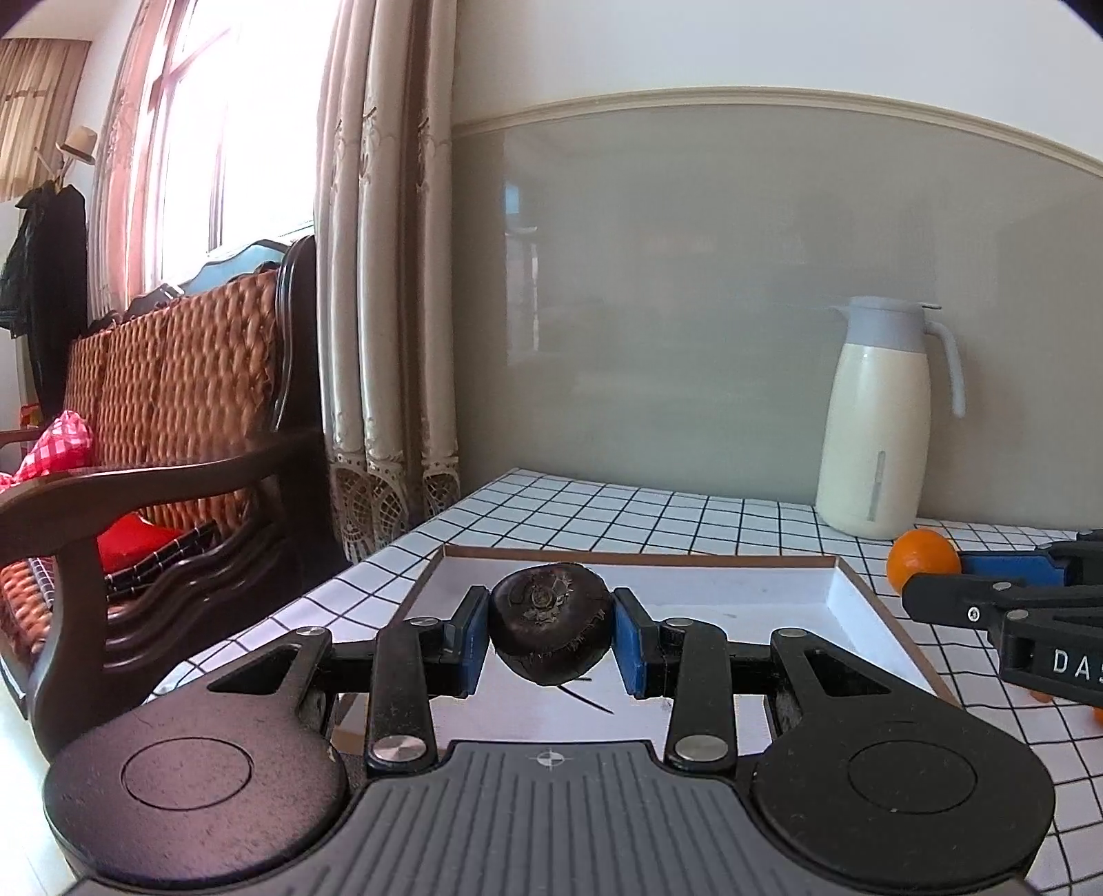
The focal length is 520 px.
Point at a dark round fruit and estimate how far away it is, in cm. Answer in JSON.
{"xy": [549, 617], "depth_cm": 12.9}
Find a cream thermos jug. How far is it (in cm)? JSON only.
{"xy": [879, 412], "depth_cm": 47.0}
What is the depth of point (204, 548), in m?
0.707
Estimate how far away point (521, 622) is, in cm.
12.9
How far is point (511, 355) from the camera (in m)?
0.747
